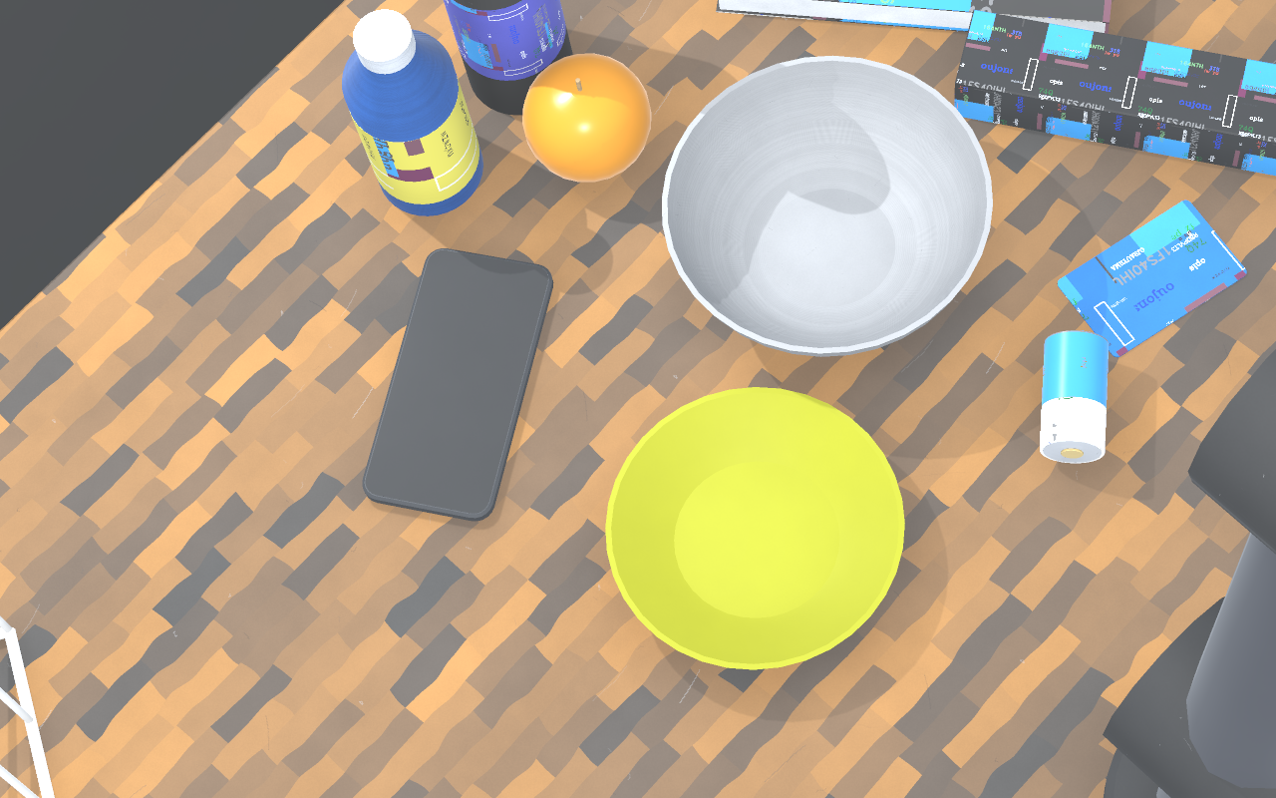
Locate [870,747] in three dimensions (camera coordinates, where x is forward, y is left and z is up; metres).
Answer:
(1.406, -0.116, -0.174)

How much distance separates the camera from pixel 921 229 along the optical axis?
1.501 m

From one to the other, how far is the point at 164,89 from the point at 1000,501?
0.816 meters

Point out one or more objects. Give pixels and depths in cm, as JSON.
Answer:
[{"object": "phone", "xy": [459, 384], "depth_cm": 149.4}, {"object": "bowl", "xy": [826, 205], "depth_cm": 151.7}]

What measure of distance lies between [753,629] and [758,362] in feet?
0.495

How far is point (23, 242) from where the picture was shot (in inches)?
78.57

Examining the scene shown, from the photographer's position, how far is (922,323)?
142.5 cm

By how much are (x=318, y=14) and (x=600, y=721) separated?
848mm

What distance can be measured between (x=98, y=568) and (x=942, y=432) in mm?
450

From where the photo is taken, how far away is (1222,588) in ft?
4.655

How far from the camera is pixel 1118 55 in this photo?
149.6cm

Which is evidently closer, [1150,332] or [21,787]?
[21,787]

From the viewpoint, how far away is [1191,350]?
146.9 centimetres

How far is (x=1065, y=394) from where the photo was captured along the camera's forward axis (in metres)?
1.432

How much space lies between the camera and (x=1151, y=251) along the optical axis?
1492 millimetres

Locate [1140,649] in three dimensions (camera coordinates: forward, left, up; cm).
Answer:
(141.1, -25.2, -12.6)

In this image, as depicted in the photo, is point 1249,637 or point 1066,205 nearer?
point 1249,637
